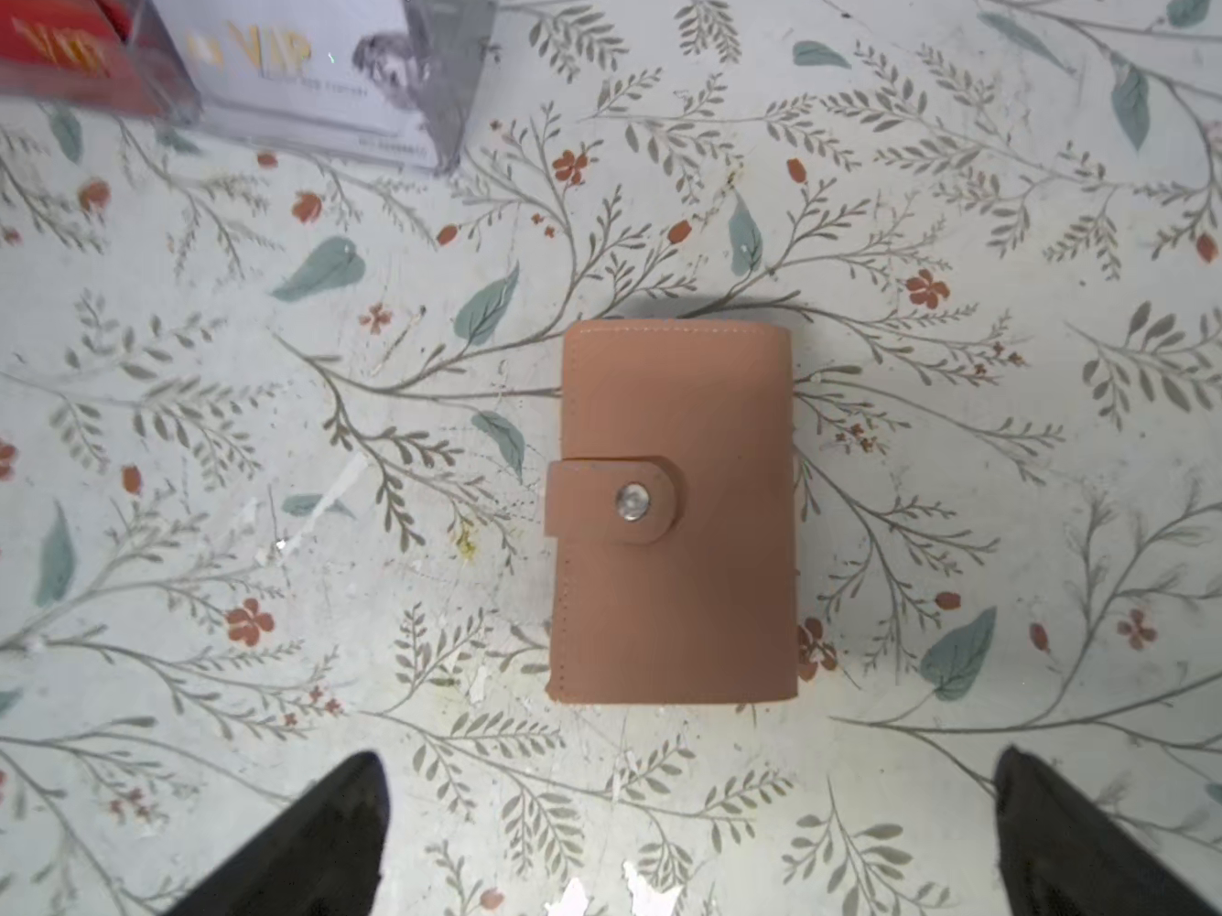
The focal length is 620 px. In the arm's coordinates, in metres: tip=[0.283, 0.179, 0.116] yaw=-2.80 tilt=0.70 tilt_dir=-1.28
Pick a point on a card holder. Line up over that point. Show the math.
Card holder: at (673, 511)
Where the gripper would land: (676, 703)
Error right in the image ≈ -0.002 m
Error up in the image ≈ 0.048 m
Image right, in the arm's axes = (cos(yaw), sin(yaw)) = (cos(-2.80), sin(-2.80)) = (-0.942, -0.335)
Image up, in the arm's axes = (-sin(yaw), cos(yaw)) = (0.335, -0.942)
Move = error right * image right + error up * image up = -0.002 * (-0.942, -0.335) + 0.048 * (0.335, -0.942) = (0.018, -0.045) m
Target = tip + move = (0.283, 0.179) + (0.018, -0.045) = (0.301, 0.134) m
Distance to move = sqrt(0.018^2 + (-0.045)^2) = 0.048 m
Lined up already (within 0.02 m)? 0.048 >= 0.02, so no
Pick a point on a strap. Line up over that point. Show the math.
Strap: at (609, 500)
Where the gripper would land: (676, 703)
Error right in the image ≈ -0.020 m
Error up in the image ≈ 0.052 m
Image right, in the arm's axes = (cos(yaw), sin(yaw)) = (cos(-2.80), sin(-2.80)) = (-0.942, -0.335)
Image up, in the arm's axes = (-sin(yaw), cos(yaw)) = (0.335, -0.942)
Move = error right * image right + error up * image up = -0.020 * (-0.942, -0.335) + 0.052 * (0.335, -0.942) = (0.036, -0.042) m
Target = tip + move = (0.283, 0.179) + (0.036, -0.042) = (0.319, 0.137) m
Distance to move = sqrt(0.036^2 + (-0.042)^2) = 0.055 m
Lined up already (within 0.02 m)? 0.055 >= 0.02, so no
